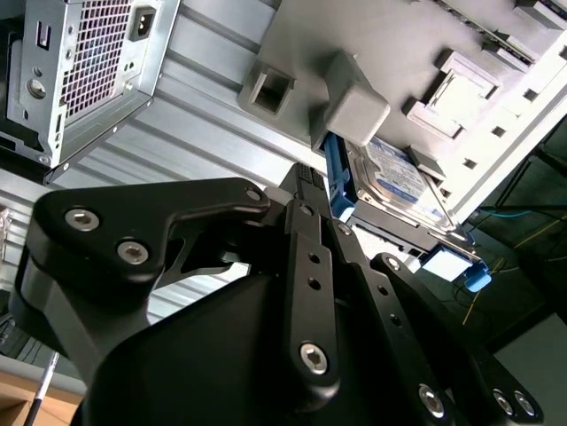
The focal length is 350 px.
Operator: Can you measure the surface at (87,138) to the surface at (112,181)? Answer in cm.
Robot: ~17.1 cm.
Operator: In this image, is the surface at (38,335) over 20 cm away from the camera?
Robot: No.
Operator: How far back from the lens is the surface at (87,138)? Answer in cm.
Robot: ~23.7 cm.
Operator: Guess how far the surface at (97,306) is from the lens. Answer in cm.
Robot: ~6.9 cm.
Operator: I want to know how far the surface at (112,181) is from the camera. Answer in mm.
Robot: ~397 mm.
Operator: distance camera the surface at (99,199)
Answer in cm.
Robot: ~8.0 cm.
